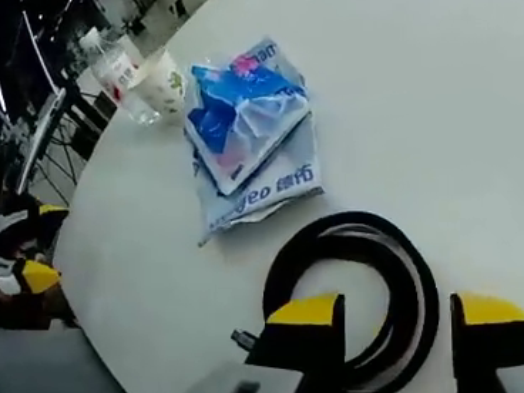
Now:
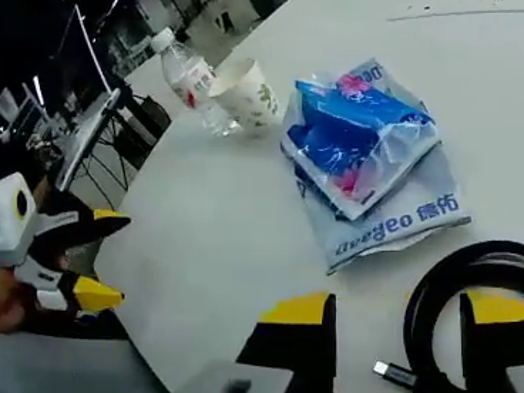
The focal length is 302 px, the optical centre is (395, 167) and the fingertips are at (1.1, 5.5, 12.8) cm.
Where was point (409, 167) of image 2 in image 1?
[278, 140]
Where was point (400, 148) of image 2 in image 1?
[266, 122]
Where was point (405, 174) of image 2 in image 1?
[273, 148]
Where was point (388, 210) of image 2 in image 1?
[256, 183]
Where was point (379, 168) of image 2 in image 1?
[246, 143]
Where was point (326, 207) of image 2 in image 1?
[211, 184]
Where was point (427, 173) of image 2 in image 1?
[294, 145]
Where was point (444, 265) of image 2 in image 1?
[300, 236]
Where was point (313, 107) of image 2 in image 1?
[204, 90]
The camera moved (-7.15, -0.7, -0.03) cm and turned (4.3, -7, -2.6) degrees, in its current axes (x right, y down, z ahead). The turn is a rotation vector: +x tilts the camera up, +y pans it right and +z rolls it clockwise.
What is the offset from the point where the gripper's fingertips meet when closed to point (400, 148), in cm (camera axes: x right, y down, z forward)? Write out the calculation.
In image 1: (266, 122)
Lens distortion: too large to triangulate
Depth ≈ 21.4 cm
Right of the camera = (x − centre x) × depth / focal length = (400 − 395) × 21.4 / 302 = 0.4 cm
Down from the camera = (y − centre y) × depth / focal length = (148 − 167) × 21.4 / 302 = -1.3 cm
Offset = (right, down, depth) − fingertips = (0.4, -1.3, 21.4) − (1.1, 5.5, 12.8) = (-0.7, -6.8, 8.6) cm
Between the fingers? no
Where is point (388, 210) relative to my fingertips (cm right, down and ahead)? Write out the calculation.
In image 1: (256, 183)
Lens distortion: too large to triangulate
Depth ≈ 21.6 cm
Right of the camera = (x − centre x) × depth / focal length = (388 − 395) × 21.6 / 302 = -0.5 cm
Down from the camera = (y − centre y) × depth / focal length = (210 − 167) × 21.6 / 302 = 3.1 cm
Offset = (right, down, depth) − fingertips = (-0.5, 3.1, 21.6) − (1.1, 5.5, 12.8) = (-1.6, -2.4, 8.8) cm
Between the fingers? no
